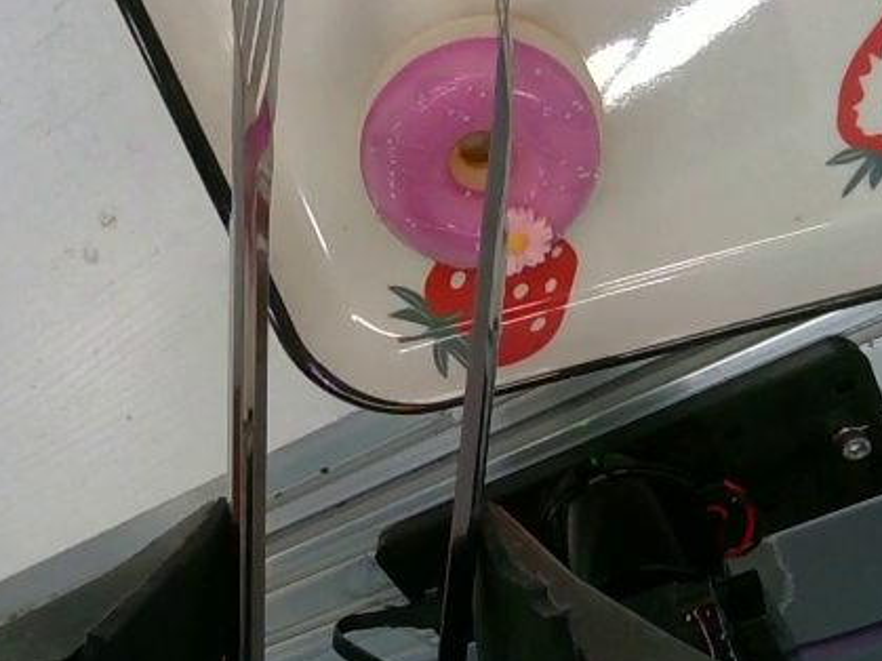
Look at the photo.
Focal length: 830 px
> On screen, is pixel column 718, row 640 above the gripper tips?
no
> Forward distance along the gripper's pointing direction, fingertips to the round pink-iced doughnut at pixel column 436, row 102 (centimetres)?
12.1 centimetres
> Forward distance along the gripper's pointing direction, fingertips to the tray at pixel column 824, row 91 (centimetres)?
14.4 centimetres
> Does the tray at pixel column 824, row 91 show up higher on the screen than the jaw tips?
yes
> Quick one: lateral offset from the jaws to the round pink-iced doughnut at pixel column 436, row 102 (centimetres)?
1.8 centimetres to the right
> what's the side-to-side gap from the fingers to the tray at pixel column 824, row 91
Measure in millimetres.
131 millimetres to the right
